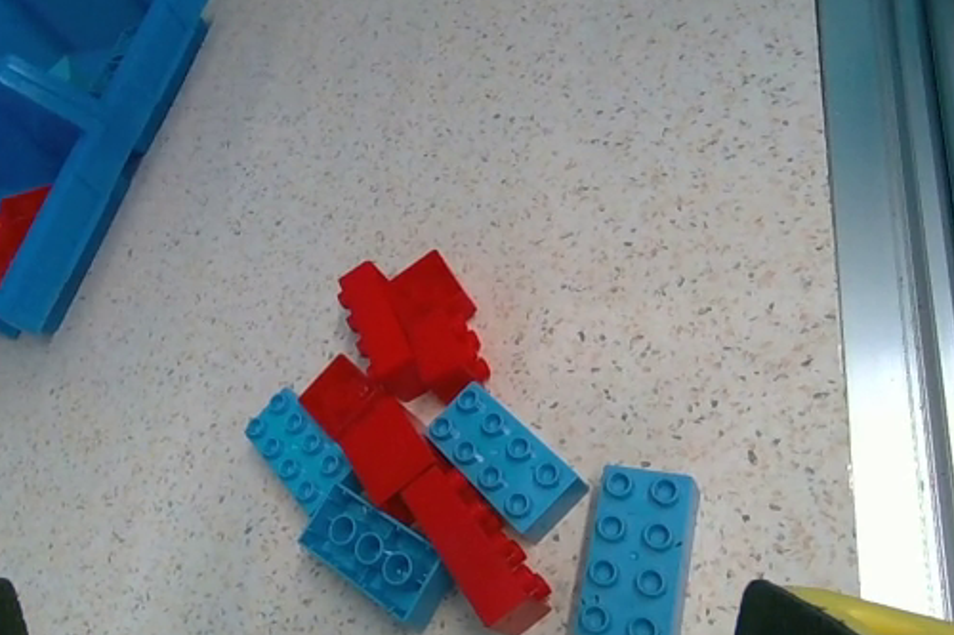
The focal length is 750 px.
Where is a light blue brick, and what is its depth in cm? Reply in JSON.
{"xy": [514, 470], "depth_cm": 29.4}
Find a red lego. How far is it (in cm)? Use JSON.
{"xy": [506, 594], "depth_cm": 26.4}
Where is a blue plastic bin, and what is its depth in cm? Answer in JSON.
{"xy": [82, 8], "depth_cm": 63.4}
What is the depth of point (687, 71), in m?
0.359
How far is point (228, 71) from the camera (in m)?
0.561
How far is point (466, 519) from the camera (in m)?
0.282
